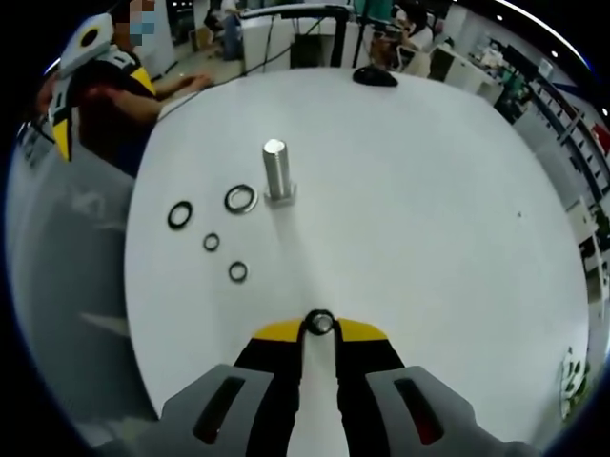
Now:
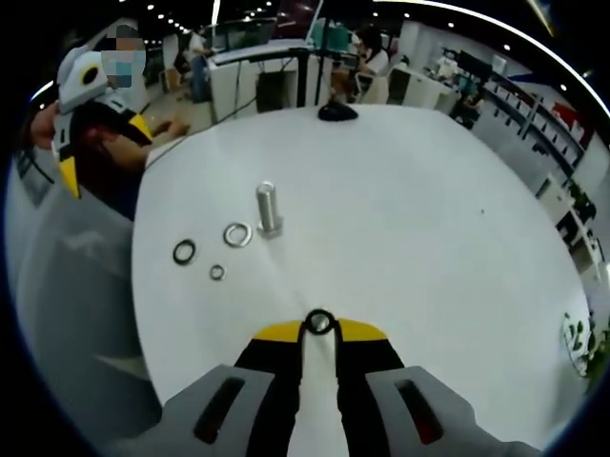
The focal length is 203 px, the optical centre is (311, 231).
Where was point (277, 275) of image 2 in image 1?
[279, 254]
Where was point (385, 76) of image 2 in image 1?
[428, 53]
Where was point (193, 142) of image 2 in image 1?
[209, 95]
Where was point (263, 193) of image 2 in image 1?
[271, 153]
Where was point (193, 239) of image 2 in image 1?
[191, 201]
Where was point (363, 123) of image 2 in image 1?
[402, 93]
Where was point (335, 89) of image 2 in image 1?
[375, 58]
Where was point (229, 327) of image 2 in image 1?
[216, 308]
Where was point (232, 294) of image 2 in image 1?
[224, 270]
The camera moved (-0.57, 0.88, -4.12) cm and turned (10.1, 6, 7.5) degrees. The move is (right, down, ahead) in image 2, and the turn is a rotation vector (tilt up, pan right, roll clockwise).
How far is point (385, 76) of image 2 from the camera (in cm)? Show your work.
Match in image 1: (428, 53)
Lens distortion: too large to triangulate
Depth by eye ≈ 146.4 cm
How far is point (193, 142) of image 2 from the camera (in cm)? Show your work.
Match in image 1: (209, 95)
Lens distortion: too large to triangulate
Depth by eye ≈ 36.2 cm
